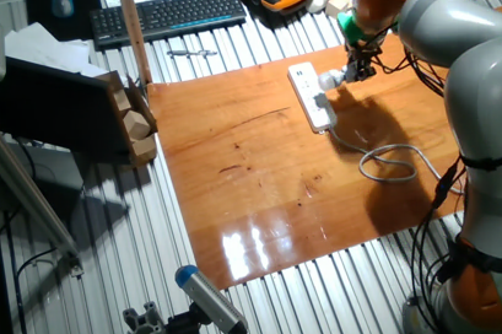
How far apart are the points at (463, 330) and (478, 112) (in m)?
0.405
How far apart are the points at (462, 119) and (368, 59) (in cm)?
56.0
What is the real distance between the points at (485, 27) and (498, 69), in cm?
14.6
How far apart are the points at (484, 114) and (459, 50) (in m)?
0.177
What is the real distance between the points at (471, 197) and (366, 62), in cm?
54.4
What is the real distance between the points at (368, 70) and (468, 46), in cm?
45.3
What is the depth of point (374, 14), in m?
1.169
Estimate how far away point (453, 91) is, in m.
0.855
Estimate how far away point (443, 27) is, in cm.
95.2
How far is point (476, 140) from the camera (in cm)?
86.5
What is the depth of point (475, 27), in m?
0.937
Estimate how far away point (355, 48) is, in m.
1.352
